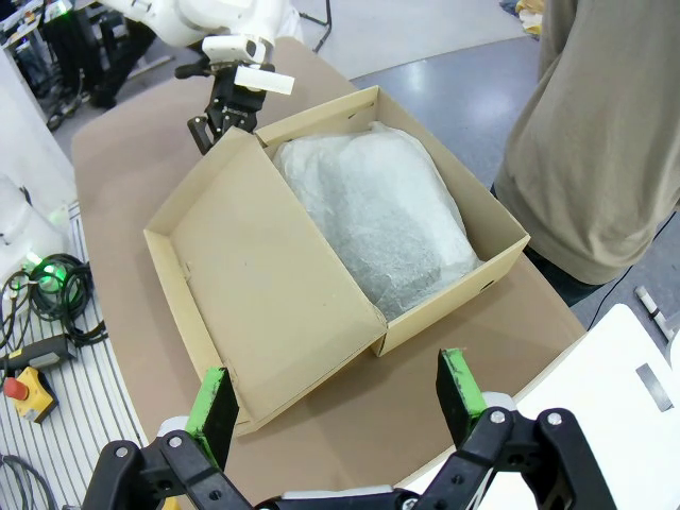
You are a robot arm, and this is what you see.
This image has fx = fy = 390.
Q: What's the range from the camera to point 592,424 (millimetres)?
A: About 297 mm.
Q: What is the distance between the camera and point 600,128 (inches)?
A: About 14.2 in.
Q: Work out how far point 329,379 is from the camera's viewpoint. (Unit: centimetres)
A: About 46.3 cm.
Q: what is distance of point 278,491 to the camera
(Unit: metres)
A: About 0.400 m.
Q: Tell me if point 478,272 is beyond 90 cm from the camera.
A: No.
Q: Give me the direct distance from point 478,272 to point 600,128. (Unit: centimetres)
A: About 23.7 cm.
